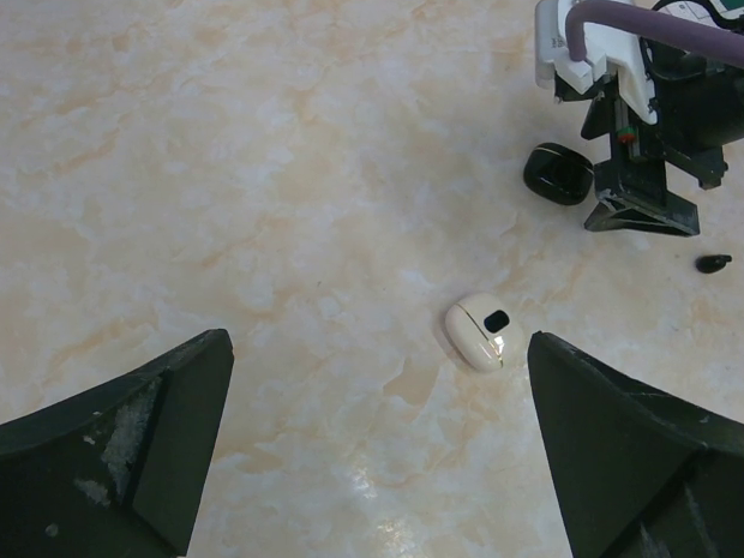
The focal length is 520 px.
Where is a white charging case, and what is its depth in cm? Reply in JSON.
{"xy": [480, 331], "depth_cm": 34.9}
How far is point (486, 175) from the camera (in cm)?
42.1
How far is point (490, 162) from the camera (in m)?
0.42
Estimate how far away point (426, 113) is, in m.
0.44
